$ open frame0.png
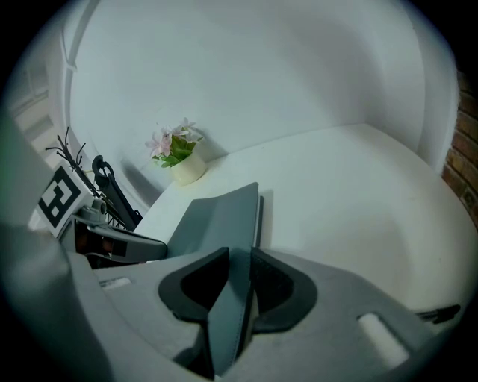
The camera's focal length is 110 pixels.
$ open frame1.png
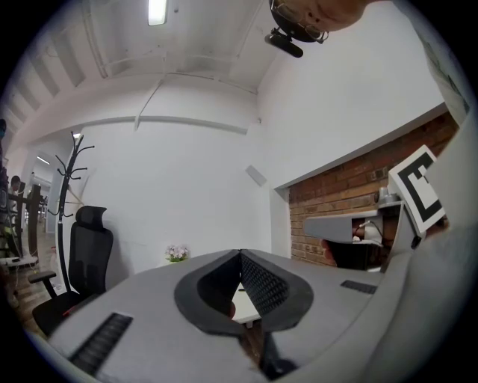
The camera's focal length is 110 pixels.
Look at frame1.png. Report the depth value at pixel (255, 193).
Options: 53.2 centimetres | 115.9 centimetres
115.9 centimetres
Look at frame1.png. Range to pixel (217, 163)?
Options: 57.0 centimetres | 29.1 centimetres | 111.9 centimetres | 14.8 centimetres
111.9 centimetres
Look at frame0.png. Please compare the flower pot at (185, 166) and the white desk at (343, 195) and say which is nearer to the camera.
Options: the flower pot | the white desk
the white desk
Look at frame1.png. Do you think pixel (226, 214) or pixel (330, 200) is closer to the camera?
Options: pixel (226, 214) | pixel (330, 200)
pixel (330, 200)
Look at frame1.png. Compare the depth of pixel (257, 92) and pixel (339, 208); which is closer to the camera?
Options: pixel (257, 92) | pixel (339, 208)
pixel (339, 208)
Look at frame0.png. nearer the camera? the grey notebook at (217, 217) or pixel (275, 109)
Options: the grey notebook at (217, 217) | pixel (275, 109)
the grey notebook at (217, 217)
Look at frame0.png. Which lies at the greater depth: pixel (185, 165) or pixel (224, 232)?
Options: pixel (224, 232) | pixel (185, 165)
pixel (185, 165)
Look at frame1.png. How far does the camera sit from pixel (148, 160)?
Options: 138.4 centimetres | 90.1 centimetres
90.1 centimetres
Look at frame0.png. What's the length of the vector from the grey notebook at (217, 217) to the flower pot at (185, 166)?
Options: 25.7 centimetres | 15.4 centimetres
25.7 centimetres
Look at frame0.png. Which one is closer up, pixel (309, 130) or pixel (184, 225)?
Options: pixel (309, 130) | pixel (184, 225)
pixel (184, 225)
